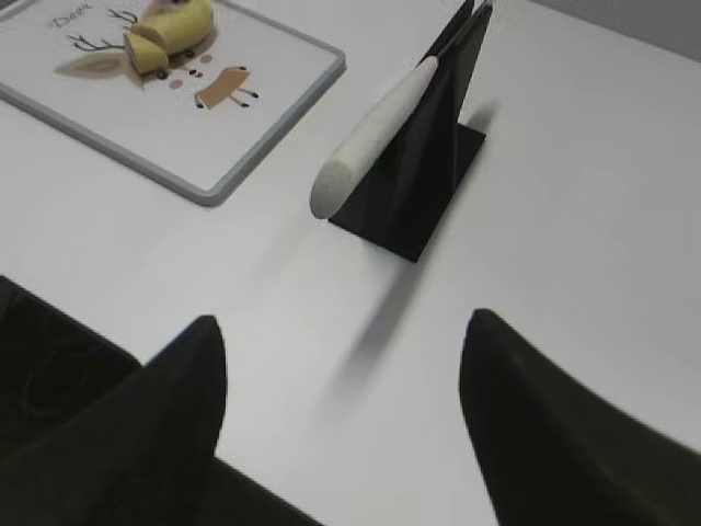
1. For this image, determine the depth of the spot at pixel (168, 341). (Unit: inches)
about 14.3 in
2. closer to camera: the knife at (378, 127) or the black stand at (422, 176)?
the knife
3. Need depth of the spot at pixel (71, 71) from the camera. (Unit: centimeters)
about 49.1 cm
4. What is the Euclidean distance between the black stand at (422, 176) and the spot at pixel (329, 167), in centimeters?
about 19.0 cm
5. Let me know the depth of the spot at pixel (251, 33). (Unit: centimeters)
about 54.1 cm
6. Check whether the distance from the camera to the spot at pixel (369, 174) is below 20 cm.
no
